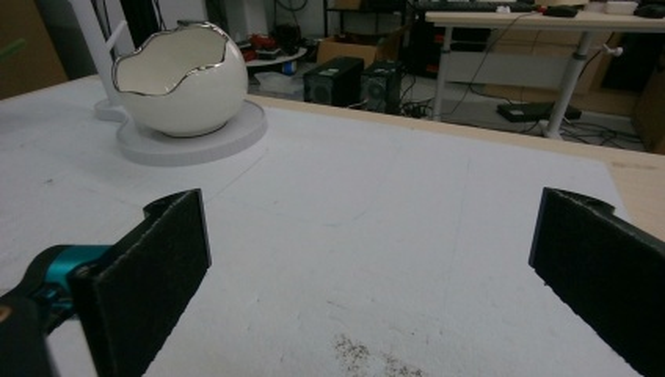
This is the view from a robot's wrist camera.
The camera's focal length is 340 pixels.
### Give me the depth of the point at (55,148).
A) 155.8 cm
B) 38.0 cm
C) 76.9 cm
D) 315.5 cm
B) 38.0 cm

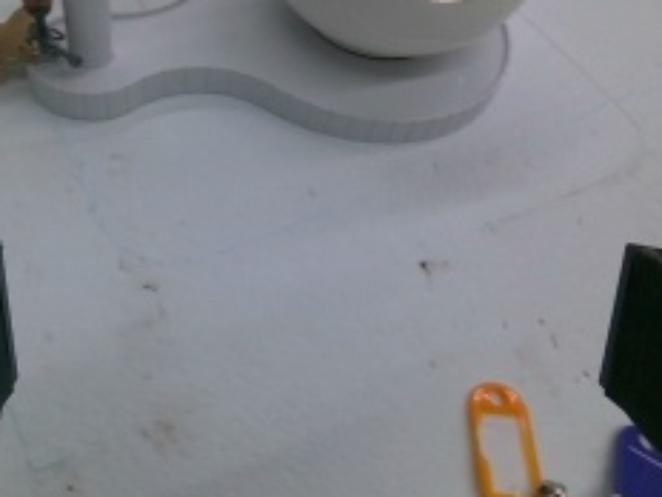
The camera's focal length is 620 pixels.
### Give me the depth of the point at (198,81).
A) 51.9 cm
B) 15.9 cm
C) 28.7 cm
C) 28.7 cm

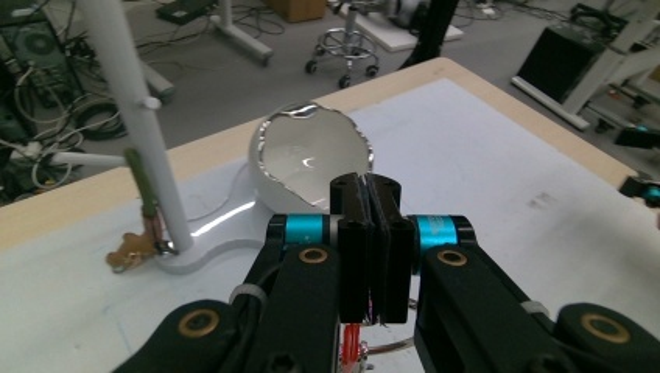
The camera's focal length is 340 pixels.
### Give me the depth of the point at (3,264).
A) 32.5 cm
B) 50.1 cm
A) 32.5 cm

